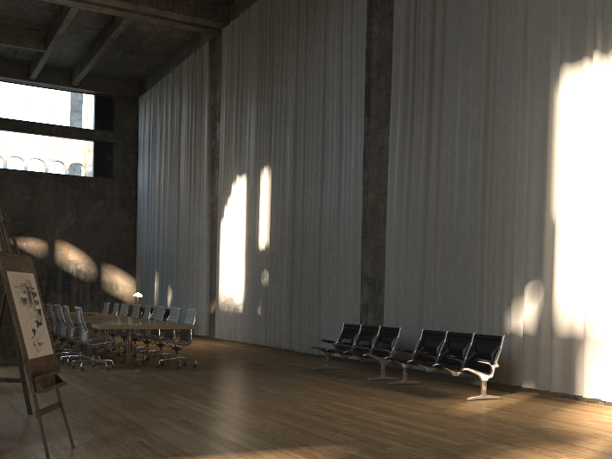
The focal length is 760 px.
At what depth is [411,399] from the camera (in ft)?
30.9

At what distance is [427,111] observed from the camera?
12.9 metres

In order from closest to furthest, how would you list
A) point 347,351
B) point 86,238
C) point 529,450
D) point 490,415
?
point 529,450 < point 490,415 < point 347,351 < point 86,238

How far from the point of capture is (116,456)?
18.9 feet

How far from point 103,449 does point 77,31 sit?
2101cm

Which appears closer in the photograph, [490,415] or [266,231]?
[490,415]

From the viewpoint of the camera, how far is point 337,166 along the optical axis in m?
15.6

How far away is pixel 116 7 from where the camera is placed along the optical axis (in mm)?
21308

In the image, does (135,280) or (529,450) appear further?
(135,280)

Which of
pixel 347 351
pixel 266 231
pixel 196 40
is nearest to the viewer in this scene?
pixel 347 351

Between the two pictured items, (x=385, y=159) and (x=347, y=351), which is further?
(x=385, y=159)

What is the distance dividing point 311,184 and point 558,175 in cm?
727

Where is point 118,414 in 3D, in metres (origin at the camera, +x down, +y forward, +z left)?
(1.92, 7.81, 1.94)

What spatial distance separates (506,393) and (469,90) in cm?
474

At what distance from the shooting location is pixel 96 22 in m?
23.9

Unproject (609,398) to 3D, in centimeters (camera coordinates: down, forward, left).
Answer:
(206, 903, -373)

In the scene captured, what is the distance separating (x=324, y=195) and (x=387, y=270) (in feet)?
9.68

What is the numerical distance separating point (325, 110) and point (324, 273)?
11.2ft

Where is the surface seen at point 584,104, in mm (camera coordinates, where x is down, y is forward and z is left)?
(-1601, 9833, -3581)

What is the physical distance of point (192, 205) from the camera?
23427 millimetres

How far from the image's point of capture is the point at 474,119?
38.7 feet

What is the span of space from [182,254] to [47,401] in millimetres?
15513

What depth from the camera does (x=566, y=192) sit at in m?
9.98
